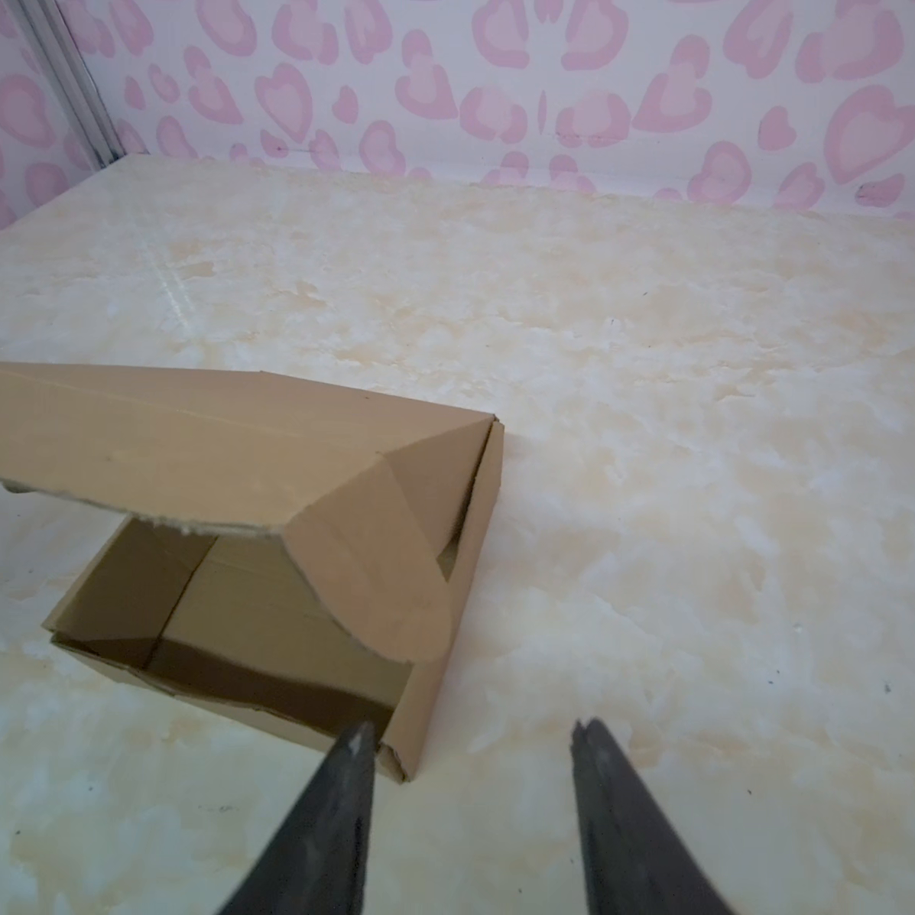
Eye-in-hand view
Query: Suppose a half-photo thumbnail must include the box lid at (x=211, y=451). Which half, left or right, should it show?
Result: left
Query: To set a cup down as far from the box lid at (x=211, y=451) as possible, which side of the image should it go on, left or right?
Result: right
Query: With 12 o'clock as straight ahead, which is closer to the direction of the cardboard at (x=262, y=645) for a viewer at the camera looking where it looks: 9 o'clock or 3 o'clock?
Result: 9 o'clock
